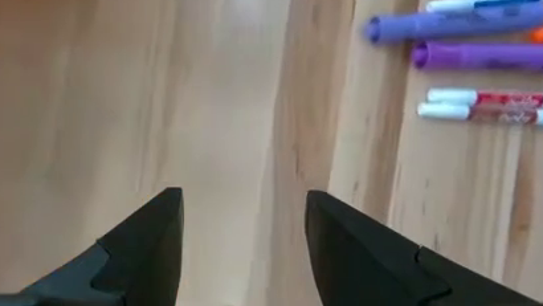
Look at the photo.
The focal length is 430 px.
Q1. please estimate depth for point x=219, y=229
I need it in cm.
A1. About 27.5 centimetres.

Q2. Next, the distance between point x=93, y=268 and point x=458, y=72. I need it in cm.
A2. About 30.1 centimetres, straight-line.

Q3. Compute the norm of the vector from point x=81, y=223 to point x=529, y=98. I need it in cm.
A3. They're about 30.8 centimetres apart.

Q4. How far away from the viewer does point x=501, y=101 sit? I need it in cm.
A4. It's about 31.1 centimetres away.

